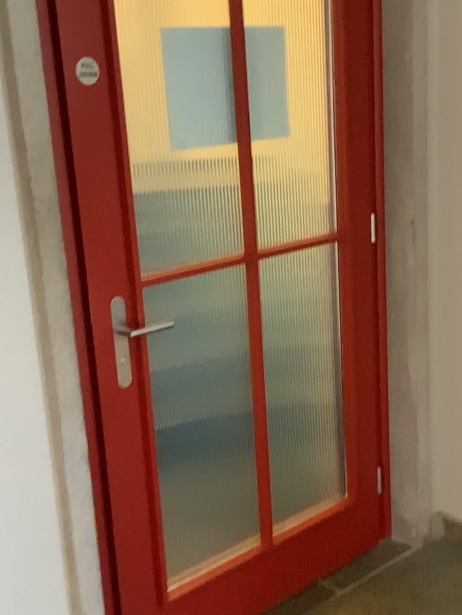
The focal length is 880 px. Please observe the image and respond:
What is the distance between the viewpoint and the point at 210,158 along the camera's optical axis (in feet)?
7.60

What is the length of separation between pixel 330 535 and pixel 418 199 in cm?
111

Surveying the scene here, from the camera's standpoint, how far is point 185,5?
219 centimetres

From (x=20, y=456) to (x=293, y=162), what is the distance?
113cm

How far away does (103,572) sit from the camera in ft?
6.99

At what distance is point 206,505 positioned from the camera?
8.15ft

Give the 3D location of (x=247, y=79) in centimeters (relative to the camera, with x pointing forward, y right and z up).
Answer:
(235, 5, 61)

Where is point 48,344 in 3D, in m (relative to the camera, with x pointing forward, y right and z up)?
(1.98, -0.41, -0.08)

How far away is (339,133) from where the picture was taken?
8.45ft

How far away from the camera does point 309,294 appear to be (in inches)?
107

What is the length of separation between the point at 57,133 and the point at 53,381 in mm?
558

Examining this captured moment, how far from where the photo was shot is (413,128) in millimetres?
2655

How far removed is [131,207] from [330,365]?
35.6 inches

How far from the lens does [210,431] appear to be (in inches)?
97.3

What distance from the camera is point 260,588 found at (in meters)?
2.64

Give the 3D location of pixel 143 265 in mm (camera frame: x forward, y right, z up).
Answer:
(2234, -219, 106)
